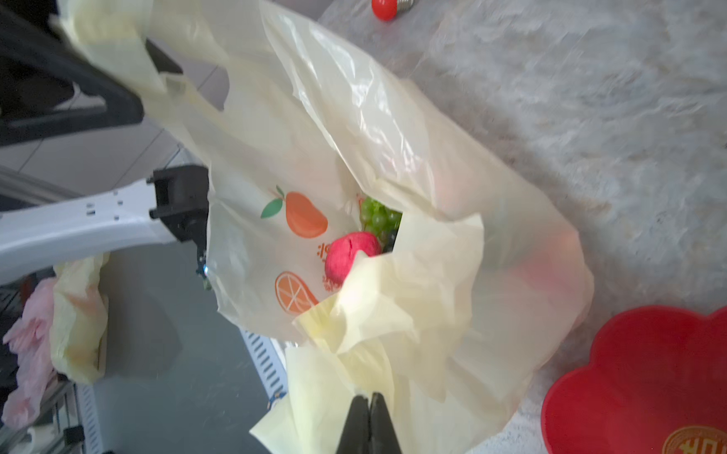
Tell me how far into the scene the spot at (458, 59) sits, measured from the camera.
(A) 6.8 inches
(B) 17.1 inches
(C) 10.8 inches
B
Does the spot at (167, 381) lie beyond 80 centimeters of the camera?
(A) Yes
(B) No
B
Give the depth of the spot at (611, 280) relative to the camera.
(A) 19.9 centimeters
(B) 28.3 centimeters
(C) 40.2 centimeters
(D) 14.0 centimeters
B
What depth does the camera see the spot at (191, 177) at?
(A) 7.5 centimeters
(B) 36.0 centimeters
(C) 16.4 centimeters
B
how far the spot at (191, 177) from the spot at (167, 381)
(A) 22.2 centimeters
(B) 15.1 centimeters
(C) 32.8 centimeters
C
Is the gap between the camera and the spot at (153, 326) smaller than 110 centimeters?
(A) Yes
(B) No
A
